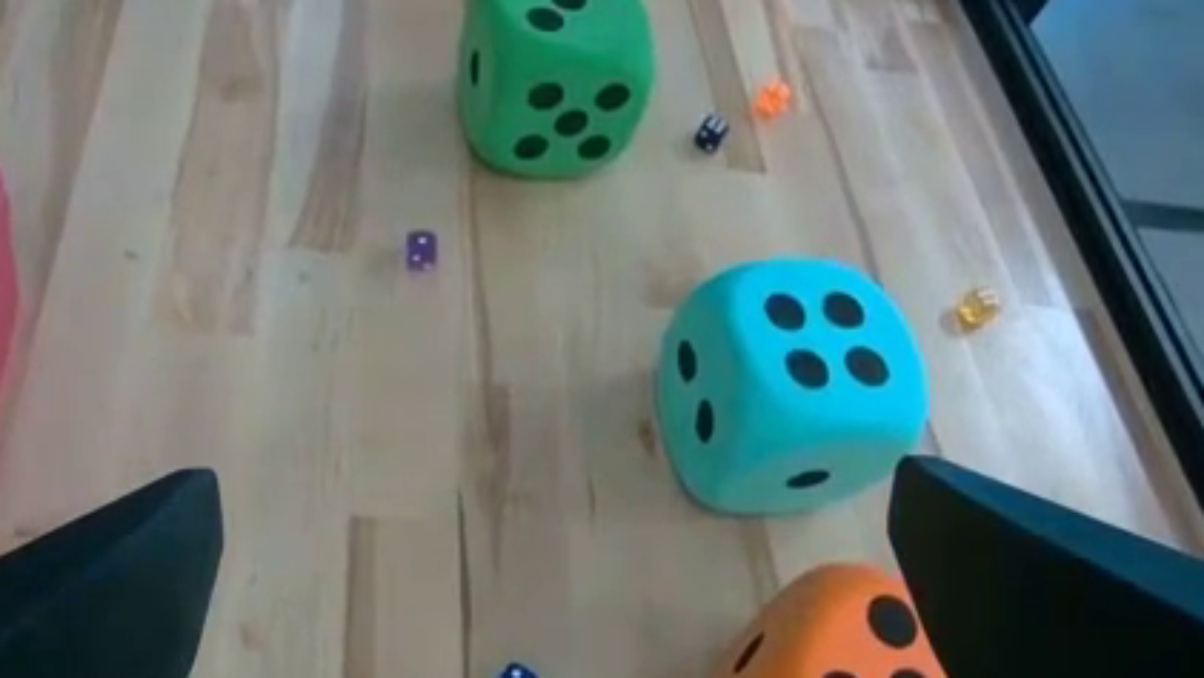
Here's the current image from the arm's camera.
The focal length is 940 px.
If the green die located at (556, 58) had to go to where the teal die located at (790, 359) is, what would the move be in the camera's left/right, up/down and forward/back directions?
right 81 millimeters; down 134 millimeters; back 72 millimeters

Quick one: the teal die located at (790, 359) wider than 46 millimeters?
yes

